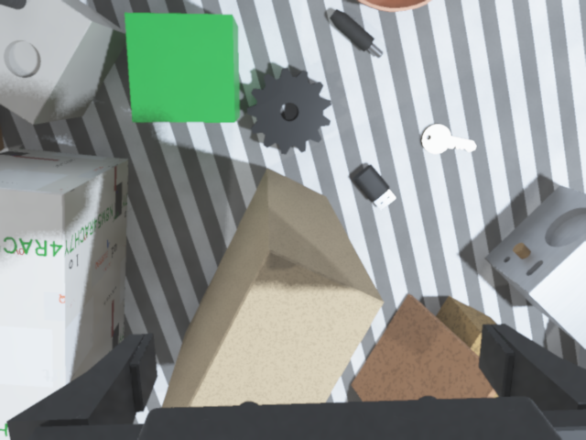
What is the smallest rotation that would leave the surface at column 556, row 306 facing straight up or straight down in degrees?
0°.
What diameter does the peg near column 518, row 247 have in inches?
0.3in.
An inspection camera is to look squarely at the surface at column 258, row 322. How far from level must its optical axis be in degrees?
90°.
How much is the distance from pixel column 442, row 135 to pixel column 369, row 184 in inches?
2.5in.
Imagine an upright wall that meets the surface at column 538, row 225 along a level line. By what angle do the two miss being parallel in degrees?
0°.
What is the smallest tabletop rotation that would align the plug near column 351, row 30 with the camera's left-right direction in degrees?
38°.
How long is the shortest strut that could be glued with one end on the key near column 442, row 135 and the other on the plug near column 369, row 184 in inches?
1.5in.
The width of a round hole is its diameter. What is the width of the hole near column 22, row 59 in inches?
0.7in.
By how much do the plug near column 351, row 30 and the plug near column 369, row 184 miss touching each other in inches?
2.9in.
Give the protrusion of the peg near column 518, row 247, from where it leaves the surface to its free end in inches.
0.3in.
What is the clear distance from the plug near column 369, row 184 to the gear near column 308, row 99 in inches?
1.5in.
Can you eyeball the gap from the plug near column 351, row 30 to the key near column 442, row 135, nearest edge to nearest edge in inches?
2.4in.
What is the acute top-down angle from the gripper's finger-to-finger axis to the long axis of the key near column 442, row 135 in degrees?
4°.
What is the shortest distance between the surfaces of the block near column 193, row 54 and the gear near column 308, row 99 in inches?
0.2in.
